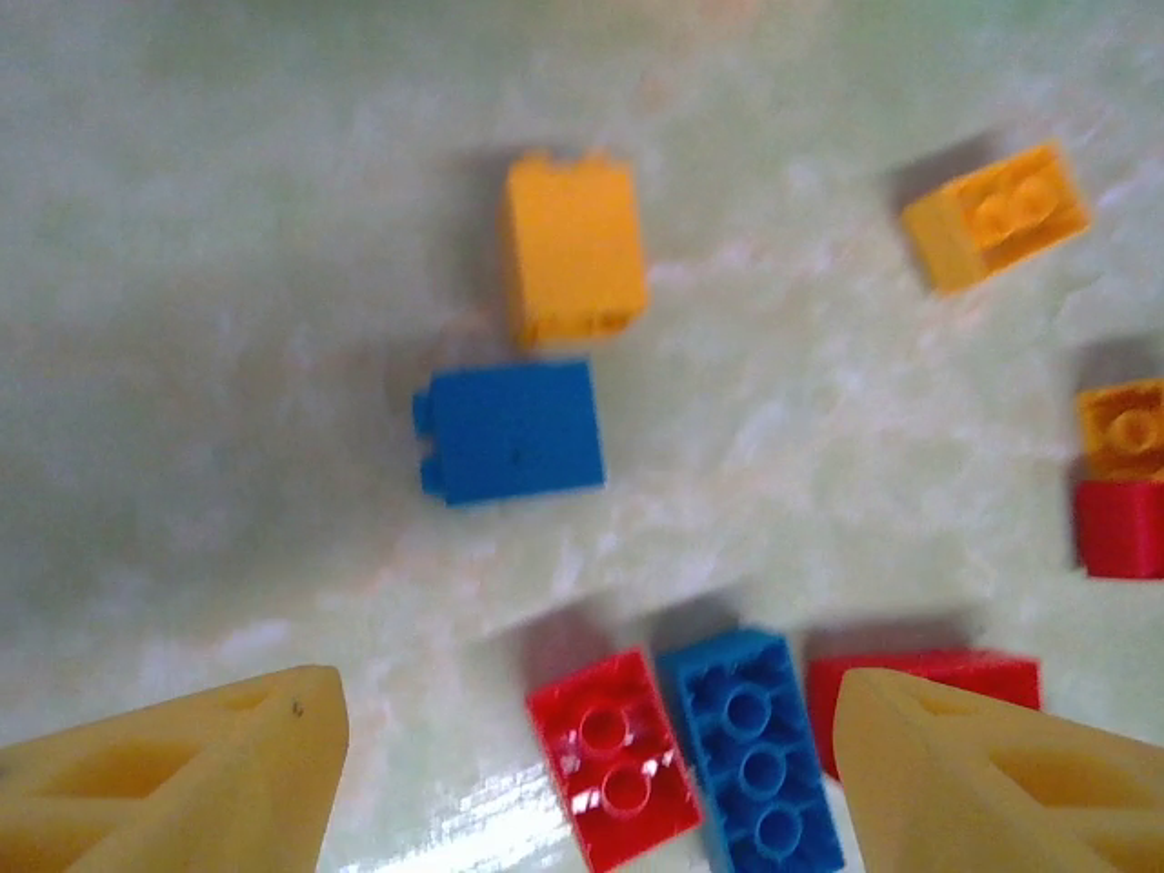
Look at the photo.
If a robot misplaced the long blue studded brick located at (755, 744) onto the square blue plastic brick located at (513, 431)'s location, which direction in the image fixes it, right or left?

right

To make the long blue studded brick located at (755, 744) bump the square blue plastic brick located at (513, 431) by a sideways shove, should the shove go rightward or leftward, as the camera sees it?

leftward

